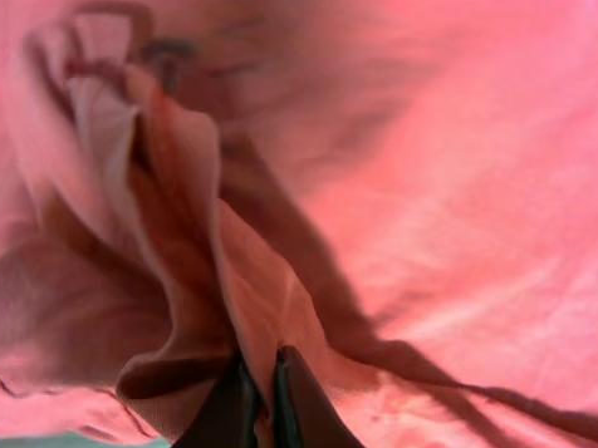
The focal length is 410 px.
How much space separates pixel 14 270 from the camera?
152mm

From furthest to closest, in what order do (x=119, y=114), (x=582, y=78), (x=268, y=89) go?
(x=582, y=78) > (x=268, y=89) > (x=119, y=114)

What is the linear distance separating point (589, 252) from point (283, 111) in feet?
0.57

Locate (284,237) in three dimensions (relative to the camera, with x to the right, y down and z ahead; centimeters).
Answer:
(-0.7, 0.6, 18.8)

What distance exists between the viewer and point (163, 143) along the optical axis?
0.15 m

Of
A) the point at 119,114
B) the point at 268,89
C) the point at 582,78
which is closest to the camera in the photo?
the point at 119,114

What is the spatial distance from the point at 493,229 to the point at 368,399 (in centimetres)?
10.3

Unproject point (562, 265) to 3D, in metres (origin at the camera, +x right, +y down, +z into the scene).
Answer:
(0.134, 0.021, 0.218)

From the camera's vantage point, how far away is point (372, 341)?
205mm

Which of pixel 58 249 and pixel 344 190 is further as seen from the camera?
pixel 344 190

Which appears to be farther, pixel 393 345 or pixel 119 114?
pixel 393 345

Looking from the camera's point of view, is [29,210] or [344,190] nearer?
[29,210]

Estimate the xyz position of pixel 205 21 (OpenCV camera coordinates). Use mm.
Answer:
(-40, -85, 168)

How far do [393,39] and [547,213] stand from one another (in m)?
0.12

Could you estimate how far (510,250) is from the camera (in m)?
0.21

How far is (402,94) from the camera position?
0.19 meters

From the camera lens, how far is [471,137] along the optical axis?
19.9cm

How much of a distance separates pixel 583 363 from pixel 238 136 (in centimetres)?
21.8

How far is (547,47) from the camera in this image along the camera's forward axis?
0.654 ft

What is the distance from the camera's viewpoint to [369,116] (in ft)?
0.62

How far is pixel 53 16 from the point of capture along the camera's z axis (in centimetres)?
15.3

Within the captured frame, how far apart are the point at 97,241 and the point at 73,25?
8.6cm
